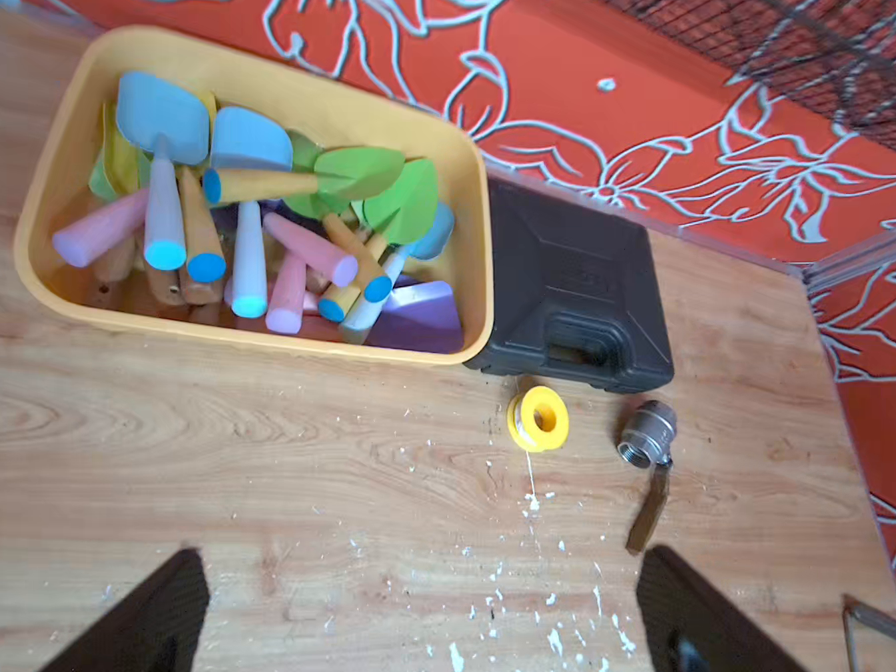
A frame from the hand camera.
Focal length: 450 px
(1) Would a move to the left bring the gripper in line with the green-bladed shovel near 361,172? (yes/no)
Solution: Yes.
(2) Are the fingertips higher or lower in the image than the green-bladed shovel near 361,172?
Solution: Lower.
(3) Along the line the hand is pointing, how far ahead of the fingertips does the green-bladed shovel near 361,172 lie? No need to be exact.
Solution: 42 cm.
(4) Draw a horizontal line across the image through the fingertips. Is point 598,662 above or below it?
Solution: Below.
